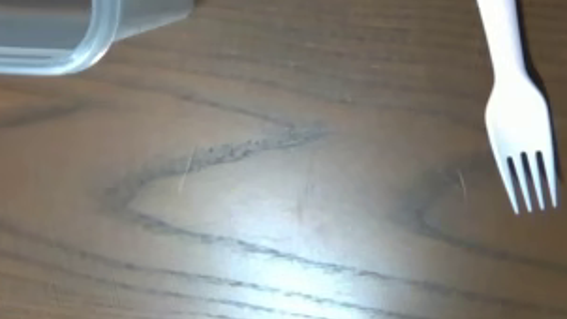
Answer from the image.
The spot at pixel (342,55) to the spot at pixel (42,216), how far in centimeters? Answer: 16.8 cm.
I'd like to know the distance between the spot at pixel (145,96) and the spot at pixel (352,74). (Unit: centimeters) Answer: 9.4 cm.
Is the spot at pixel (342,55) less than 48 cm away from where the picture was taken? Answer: Yes.
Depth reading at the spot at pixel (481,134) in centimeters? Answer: 25.2 cm.
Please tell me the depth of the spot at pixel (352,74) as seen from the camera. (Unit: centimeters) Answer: 25.8 cm.
